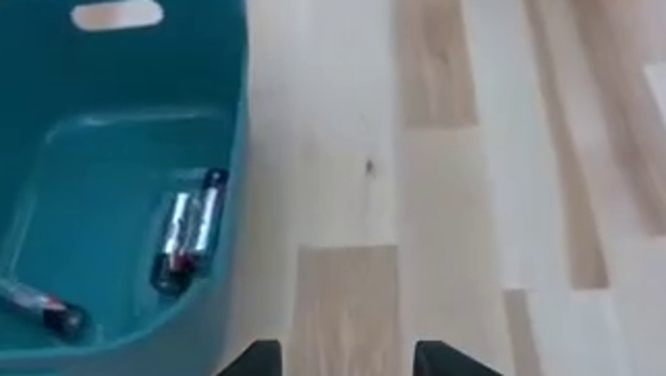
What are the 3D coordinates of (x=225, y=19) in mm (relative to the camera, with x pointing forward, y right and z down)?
(331, -53, -80)

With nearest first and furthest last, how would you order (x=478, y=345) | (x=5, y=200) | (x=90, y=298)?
1. (x=478, y=345)
2. (x=90, y=298)
3. (x=5, y=200)

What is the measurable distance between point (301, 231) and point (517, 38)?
17.7 cm

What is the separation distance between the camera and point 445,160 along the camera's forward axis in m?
0.343

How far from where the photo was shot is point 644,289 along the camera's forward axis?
0.286 m

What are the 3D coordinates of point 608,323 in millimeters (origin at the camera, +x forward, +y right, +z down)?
(277, 112, 55)

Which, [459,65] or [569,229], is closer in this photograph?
[569,229]

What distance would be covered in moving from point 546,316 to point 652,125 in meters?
0.126

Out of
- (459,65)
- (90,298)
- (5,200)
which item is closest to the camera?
(90,298)

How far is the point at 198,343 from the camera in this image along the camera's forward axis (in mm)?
232

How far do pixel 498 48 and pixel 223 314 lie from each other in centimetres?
23.1

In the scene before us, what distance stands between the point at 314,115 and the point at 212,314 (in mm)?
164

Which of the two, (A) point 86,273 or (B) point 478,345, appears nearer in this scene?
(B) point 478,345

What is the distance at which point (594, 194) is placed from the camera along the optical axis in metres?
0.322

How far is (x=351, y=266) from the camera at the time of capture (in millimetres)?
305

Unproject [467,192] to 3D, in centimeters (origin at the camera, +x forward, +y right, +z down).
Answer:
(32.8, 6.4, 0.3)

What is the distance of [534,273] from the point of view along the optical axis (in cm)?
29.6

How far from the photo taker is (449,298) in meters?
0.291

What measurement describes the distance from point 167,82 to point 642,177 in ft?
0.798

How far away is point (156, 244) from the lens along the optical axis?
32.0 centimetres

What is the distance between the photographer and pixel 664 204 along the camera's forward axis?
1.030ft

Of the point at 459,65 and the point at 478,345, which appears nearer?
the point at 478,345

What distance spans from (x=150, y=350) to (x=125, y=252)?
0.398 ft
